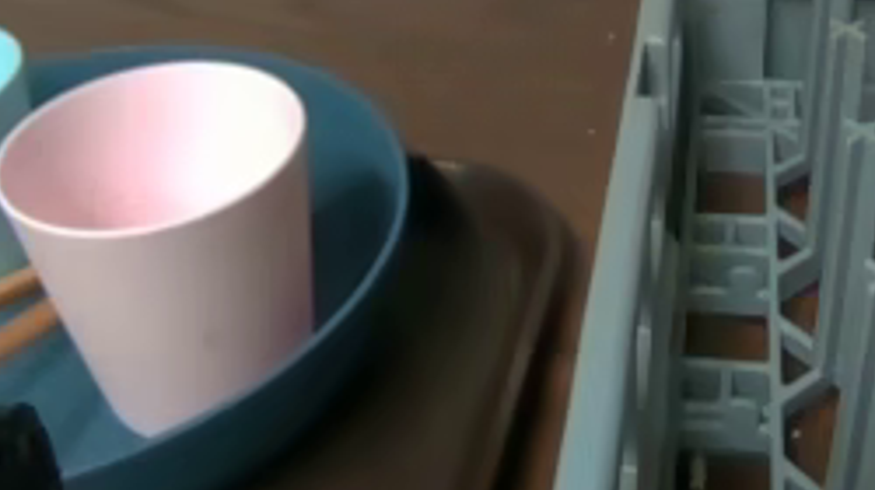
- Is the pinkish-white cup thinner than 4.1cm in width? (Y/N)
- N.
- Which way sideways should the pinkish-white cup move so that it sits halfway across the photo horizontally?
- Right.
